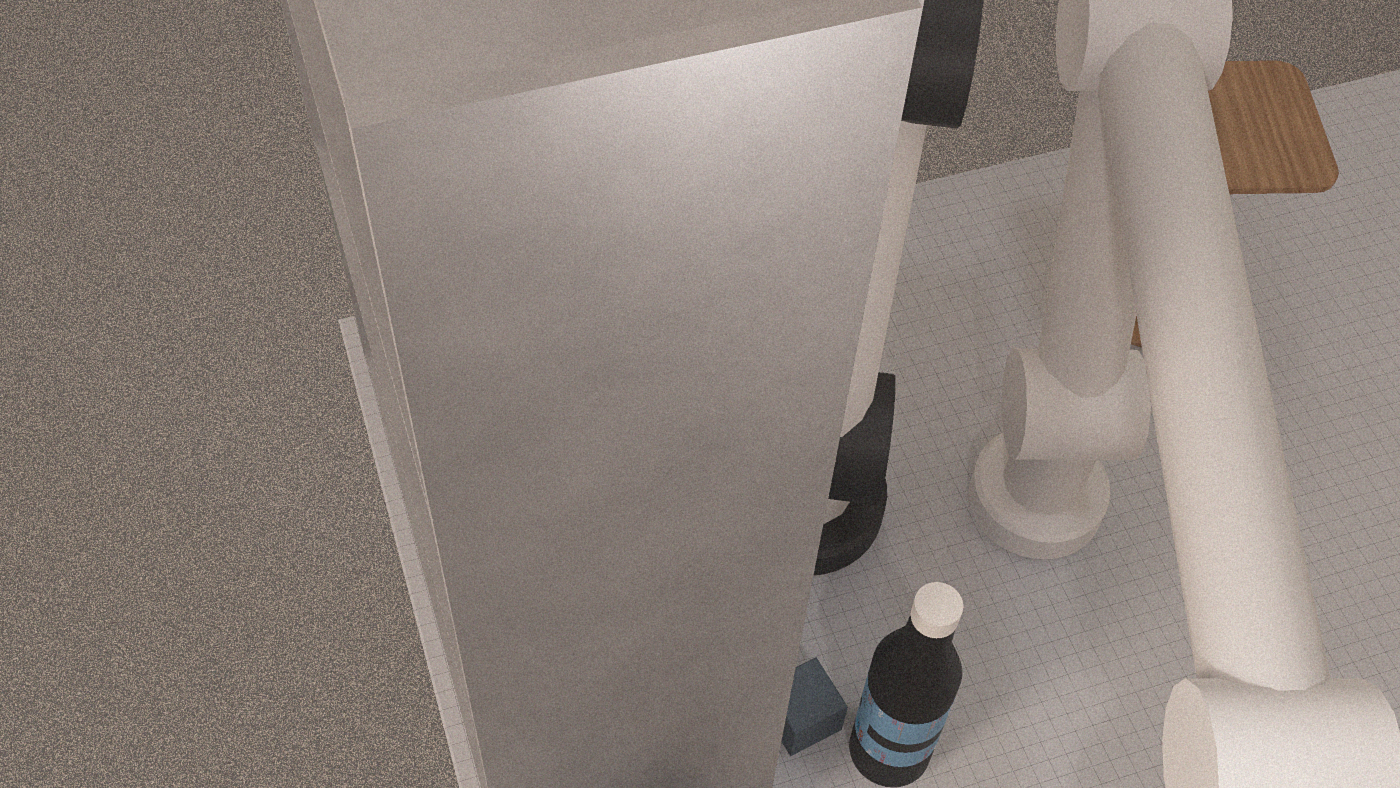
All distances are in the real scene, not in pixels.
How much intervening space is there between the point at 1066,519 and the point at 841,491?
0.660 feet

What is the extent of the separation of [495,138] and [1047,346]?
2.382 feet

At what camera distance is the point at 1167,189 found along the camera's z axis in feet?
3.059

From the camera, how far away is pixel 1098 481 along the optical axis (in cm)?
127.6

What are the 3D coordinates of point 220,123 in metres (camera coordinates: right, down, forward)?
(-0.822, -0.464, 2.769)

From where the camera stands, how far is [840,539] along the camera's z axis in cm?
123.9

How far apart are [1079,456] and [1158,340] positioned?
0.287 meters

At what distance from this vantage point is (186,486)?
7.752ft

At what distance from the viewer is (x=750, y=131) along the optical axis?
0.528 m

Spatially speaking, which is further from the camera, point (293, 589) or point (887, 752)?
point (293, 589)

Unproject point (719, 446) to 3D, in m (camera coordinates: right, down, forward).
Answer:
(0.008, 0.022, 0.685)

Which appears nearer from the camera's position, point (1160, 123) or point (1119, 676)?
point (1160, 123)

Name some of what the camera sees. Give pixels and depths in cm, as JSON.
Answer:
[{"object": "block", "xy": [812, 708], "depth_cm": 115.0}]

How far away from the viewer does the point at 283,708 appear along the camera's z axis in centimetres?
217.4

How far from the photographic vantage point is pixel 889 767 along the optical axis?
3.726 feet

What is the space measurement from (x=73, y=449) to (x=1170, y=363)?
6.299 feet

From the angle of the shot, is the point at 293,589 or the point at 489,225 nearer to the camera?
the point at 489,225

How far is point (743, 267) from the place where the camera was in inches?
23.12
